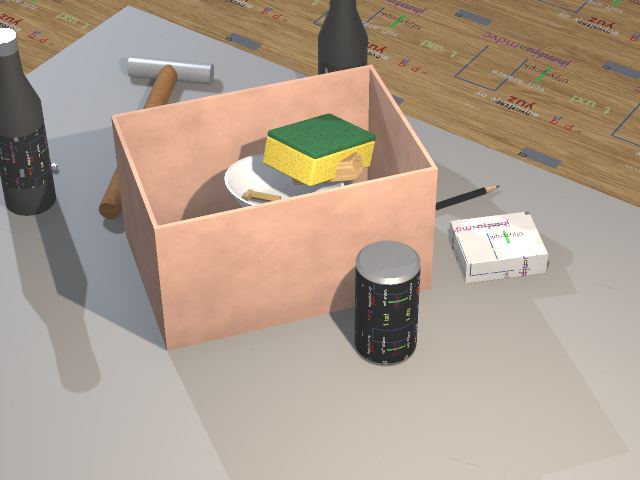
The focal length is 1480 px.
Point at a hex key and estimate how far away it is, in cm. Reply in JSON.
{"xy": [260, 196], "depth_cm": 160.1}
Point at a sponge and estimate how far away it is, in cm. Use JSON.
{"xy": [316, 148], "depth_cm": 156.8}
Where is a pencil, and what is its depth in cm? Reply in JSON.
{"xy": [464, 197], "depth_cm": 175.2}
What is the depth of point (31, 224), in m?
1.731
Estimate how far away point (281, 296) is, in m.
1.576
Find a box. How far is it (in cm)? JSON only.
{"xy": [498, 247], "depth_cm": 165.0}
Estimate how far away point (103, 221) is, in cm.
173.4
